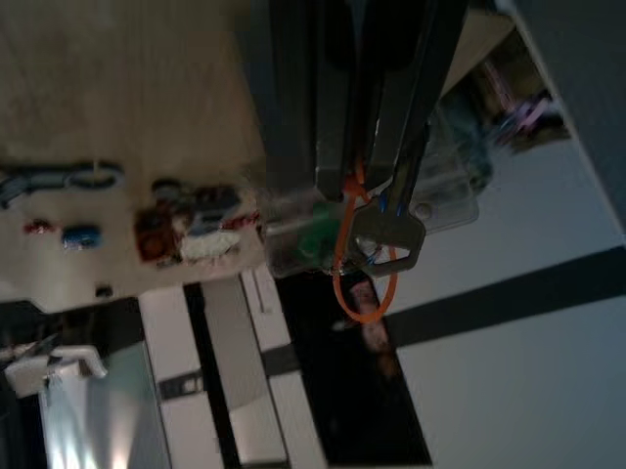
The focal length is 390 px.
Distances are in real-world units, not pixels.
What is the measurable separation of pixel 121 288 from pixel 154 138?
0.822 metres

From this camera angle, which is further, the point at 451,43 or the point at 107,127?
the point at 107,127

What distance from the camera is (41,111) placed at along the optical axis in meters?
0.378

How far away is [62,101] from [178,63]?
121mm

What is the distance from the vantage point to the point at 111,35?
1.035 ft

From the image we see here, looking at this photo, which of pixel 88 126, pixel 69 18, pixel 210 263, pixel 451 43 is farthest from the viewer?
pixel 210 263

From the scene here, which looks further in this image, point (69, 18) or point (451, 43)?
point (69, 18)

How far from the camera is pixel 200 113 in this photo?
1.485 ft

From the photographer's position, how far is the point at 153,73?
37.0cm

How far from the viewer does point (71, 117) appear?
1.305 feet

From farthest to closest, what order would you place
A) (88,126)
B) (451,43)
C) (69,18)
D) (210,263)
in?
(210,263) → (88,126) → (69,18) → (451,43)

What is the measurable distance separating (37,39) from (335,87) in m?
0.348

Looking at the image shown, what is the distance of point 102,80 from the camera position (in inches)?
14.21

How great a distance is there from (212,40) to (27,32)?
14.1 centimetres

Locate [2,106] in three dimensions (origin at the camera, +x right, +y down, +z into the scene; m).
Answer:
(-0.290, -0.126, 0.356)

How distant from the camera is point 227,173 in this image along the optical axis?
626mm

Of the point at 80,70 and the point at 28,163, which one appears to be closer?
the point at 80,70

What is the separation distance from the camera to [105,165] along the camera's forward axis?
1.641 ft

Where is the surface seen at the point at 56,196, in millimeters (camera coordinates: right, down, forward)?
(-363, -63, 541)

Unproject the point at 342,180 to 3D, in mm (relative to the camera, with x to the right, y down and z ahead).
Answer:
(7, -14, 86)

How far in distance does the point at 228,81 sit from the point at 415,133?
1.252 ft

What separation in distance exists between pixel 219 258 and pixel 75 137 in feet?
2.347

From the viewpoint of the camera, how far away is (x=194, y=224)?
0.670 m
